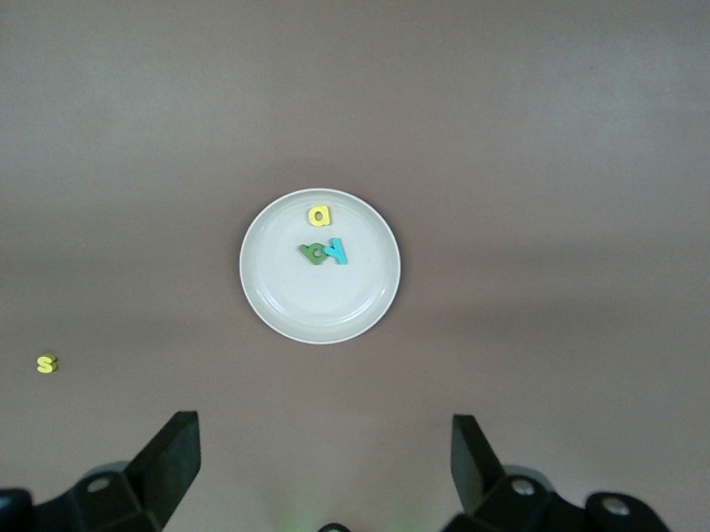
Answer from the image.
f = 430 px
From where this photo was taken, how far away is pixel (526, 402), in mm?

606 millimeters

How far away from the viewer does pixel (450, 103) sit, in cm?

50.8 centimeters

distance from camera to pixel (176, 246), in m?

0.547 meters

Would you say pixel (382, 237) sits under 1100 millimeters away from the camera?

Yes

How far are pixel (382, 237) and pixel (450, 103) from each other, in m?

0.179 meters

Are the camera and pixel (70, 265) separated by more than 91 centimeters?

No

